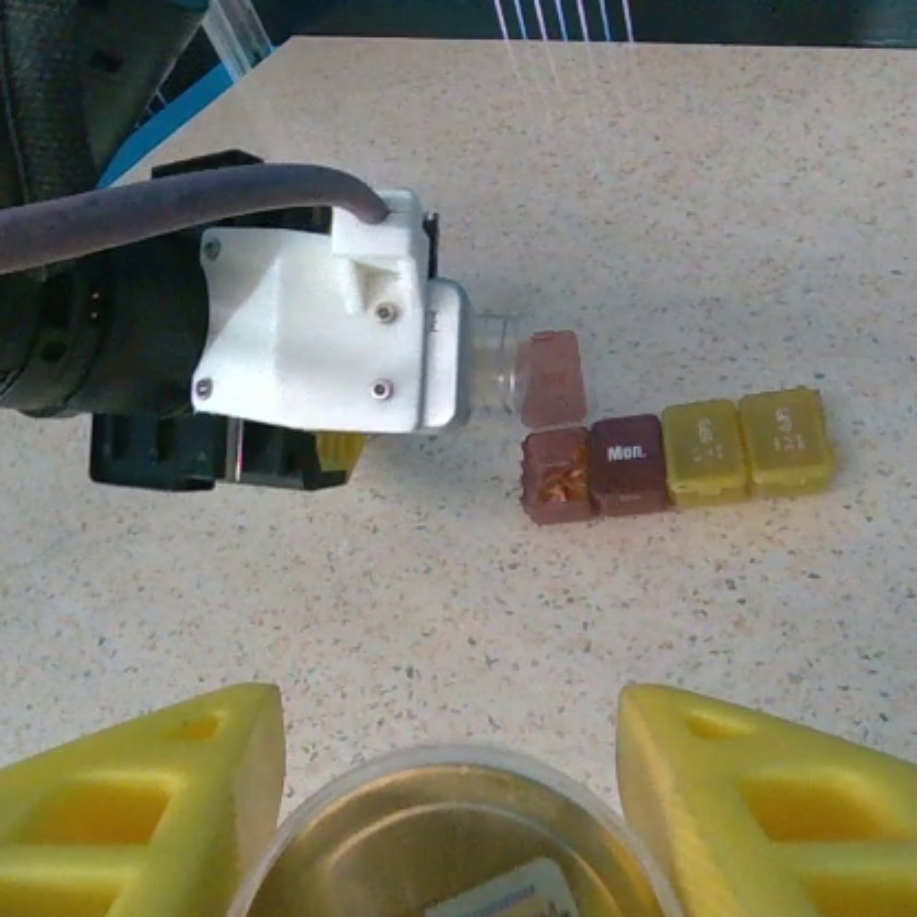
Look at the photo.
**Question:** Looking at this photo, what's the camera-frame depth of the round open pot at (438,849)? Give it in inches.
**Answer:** 3.0 in

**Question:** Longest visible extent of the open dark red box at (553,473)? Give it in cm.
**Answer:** 3.7 cm

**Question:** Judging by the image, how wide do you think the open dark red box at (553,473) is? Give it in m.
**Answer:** 0.026 m

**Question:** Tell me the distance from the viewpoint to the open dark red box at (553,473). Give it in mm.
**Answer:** 343 mm

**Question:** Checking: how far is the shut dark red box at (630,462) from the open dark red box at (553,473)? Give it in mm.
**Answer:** 31 mm

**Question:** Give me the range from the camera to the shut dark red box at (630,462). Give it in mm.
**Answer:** 333 mm

